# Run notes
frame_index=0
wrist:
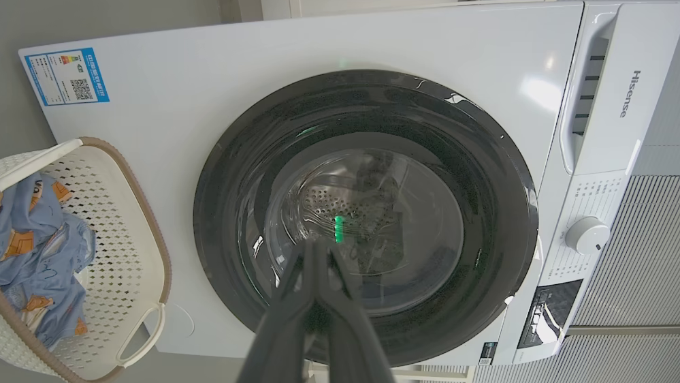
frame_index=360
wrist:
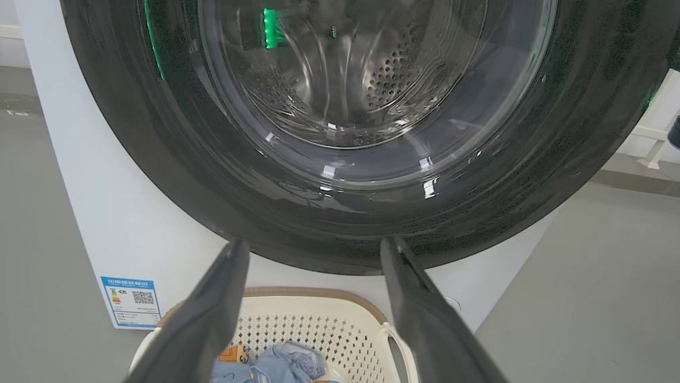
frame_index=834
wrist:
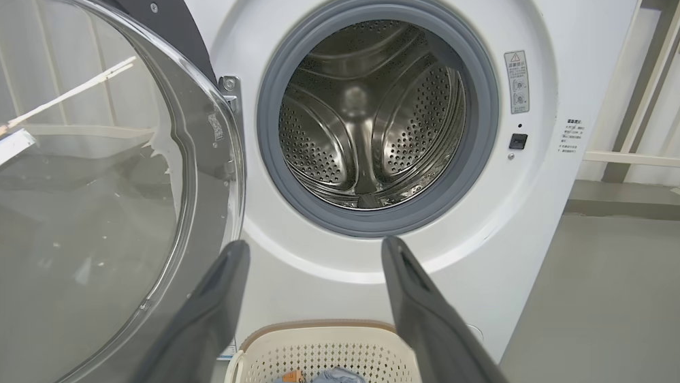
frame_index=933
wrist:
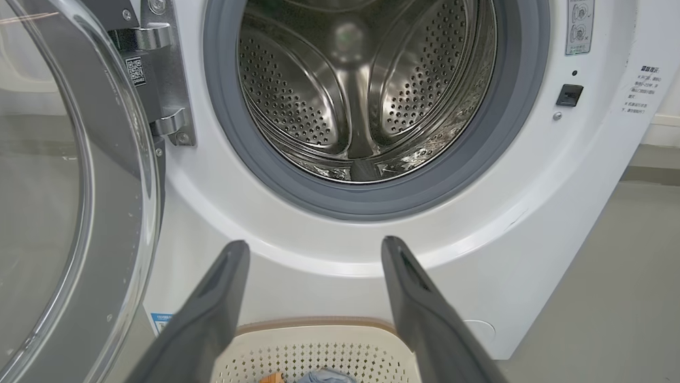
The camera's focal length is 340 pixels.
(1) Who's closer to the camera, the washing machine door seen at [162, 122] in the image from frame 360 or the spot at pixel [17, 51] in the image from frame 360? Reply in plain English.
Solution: The washing machine door seen at [162, 122] in the image from frame 360 is nearer the lens.
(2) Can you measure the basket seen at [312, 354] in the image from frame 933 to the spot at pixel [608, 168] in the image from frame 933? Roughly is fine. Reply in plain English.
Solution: I get 0.44m.
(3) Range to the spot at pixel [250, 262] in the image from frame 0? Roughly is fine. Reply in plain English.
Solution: Its depth is about 0.49m.
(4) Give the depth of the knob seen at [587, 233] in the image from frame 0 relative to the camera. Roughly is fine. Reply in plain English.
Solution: Estimated at 0.46m.
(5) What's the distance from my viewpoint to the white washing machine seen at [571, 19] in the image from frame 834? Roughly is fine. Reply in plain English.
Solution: 0.39m from the camera.
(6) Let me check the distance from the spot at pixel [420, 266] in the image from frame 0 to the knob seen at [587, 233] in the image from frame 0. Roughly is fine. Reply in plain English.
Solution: That's roughly 0.23m.
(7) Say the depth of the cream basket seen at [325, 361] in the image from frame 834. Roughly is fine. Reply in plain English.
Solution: Depth: 0.58m.
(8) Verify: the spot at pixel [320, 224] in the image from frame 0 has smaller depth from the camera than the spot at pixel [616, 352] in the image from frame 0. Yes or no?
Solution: yes
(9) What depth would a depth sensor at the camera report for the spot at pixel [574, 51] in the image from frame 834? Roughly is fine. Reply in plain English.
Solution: The depth is 0.41m.
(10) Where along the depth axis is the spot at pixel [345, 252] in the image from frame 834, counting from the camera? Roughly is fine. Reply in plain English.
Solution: Roughly 0.53m.
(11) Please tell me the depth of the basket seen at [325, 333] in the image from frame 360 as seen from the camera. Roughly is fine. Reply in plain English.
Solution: I'd estimate 0.49m.
